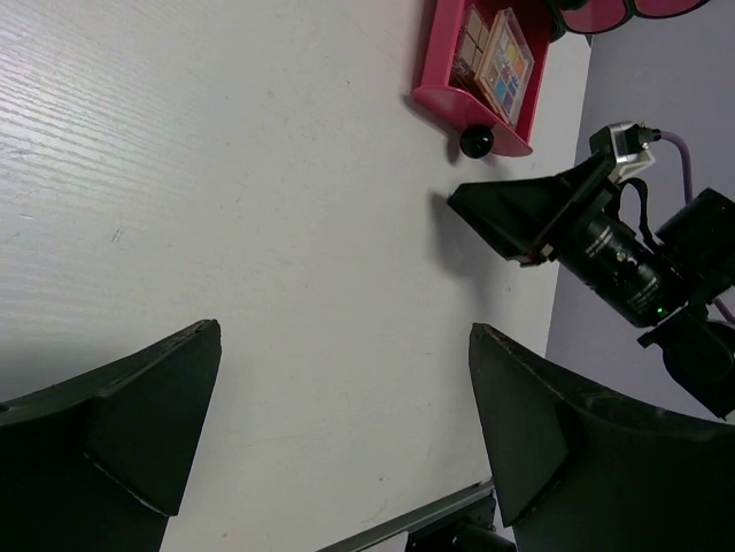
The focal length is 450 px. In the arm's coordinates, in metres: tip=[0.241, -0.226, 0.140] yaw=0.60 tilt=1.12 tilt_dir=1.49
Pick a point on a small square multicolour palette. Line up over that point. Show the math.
Small square multicolour palette: at (505, 63)
Going straight down, the gripper lands at: (153, 296)
Offset right in the image ≈ 0.306 m
Offset up in the image ≈ 0.185 m
Image right, in the arm's axes = (cos(yaw), sin(yaw)) = (cos(0.60), sin(0.60)) = (0.825, 0.565)
Image up, in the arm's axes = (-sin(yaw), cos(yaw)) = (-0.565, 0.825)
Move = offset right × image right + offset up × image up = 0.306 × (0.825, 0.565) + 0.185 × (-0.565, 0.825) = (0.148, 0.326) m
New position = tip + move = (0.241, -0.226) + (0.148, 0.326) = (0.389, 0.100) m
Length of the move = √(0.148² + 0.326²) = 0.358 m
Lined up before the move (within 0.02 m)? 0.358 ≥ 0.02, so no
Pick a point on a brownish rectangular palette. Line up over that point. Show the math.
Brownish rectangular palette: at (471, 39)
Going straight down, the gripper lands at: (153, 296)
Offset right in the image ≈ 0.246 m
Offset up in the image ≈ 0.188 m
Image right, in the arm's axes = (cos(yaw), sin(yaw)) = (cos(0.60), sin(0.60)) = (0.825, 0.565)
Image up, in the arm's axes = (-sin(yaw), cos(yaw)) = (-0.565, 0.825)
Move = offset right × image right + offset up × image up = 0.246 × (0.825, 0.565) + 0.188 × (-0.565, 0.825) = (0.097, 0.294) m
New position = tip + move = (0.241, -0.226) + (0.097, 0.294) = (0.338, 0.068) m
Length of the move = √(0.097² + 0.294²) = 0.310 m
Lined up before the move (within 0.02 m)? 0.310 ≥ 0.02, so no
